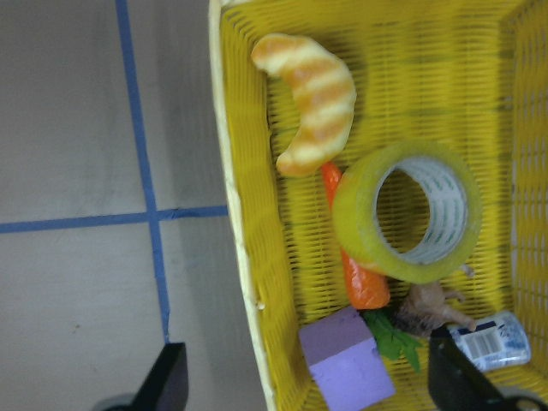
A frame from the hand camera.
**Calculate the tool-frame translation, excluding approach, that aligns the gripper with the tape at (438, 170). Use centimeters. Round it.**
Move 12 centimeters right and 7 centimeters up.

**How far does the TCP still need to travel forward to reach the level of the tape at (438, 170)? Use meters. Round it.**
Close to 0.16 meters.

